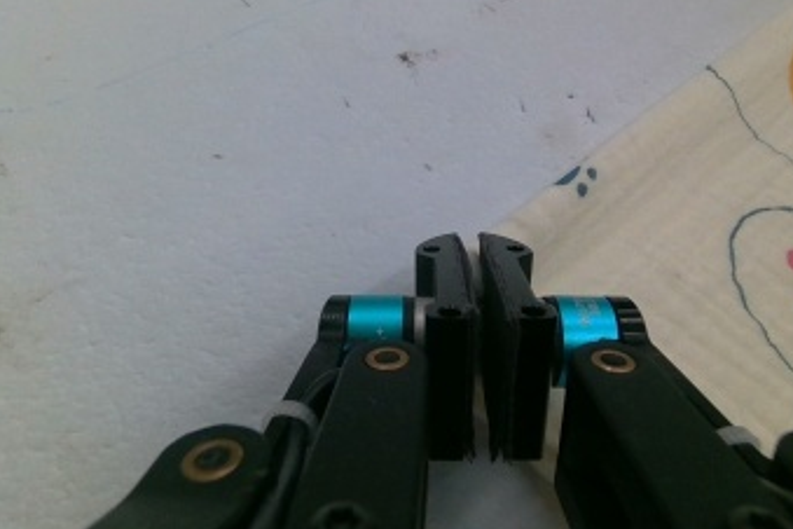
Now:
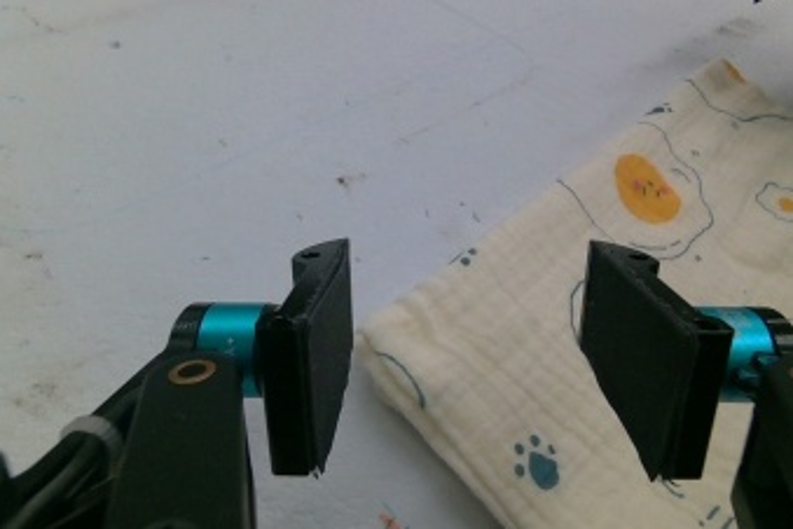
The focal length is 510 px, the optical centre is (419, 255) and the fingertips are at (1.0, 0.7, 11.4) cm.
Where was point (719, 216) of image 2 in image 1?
out of view
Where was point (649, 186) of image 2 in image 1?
out of view
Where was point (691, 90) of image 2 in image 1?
out of view
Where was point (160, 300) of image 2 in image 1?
[153, 213]
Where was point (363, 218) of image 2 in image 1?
[435, 110]
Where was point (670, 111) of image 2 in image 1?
out of view
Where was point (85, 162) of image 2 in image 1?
[60, 21]
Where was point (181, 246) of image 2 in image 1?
[185, 140]
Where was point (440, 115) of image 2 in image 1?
out of view
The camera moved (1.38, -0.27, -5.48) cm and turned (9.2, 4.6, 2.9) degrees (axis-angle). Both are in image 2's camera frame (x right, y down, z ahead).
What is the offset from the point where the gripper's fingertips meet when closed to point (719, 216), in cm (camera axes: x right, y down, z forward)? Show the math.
Match in image 1: out of view, so can't triangulate
Depth ≈ 23.9 cm
Right of the camera = (x − centre x) × depth ÷ focal length = (719 − 419) × 23.9 ÷ 510 = 14.1 cm
Down from the camera = (y − centre y) × depth ÷ focal length = (216 − 255) × 23.9 ÷ 510 = -1.8 cm
Offset = (right, down, depth) − fingertips = (14.1, -1.8, 23.9) − (1.0, 0.7, 11.4) = (13.1, -2.5, 12.5) cm
Between the fingers? no
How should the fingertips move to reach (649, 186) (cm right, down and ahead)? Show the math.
Match in image 1: out of view, so can't triangulate
Depth ≈ 24.6 cm
Right of the camera = (x − centre x) × depth ÷ focal length = (649 − 419) × 24.6 ÷ 510 = 11.1 cm
Down from the camera = (y − centre y) × depth ÷ focal length = (186 − 255) × 24.6 ÷ 510 = -3.3 cm
Offset = (right, down, depth) − fingertips = (11.1, -3.3, 24.6) − (1.0, 0.7, 11.4) = (10.1, -4.0, 13.2) cm
Between the fingers? no
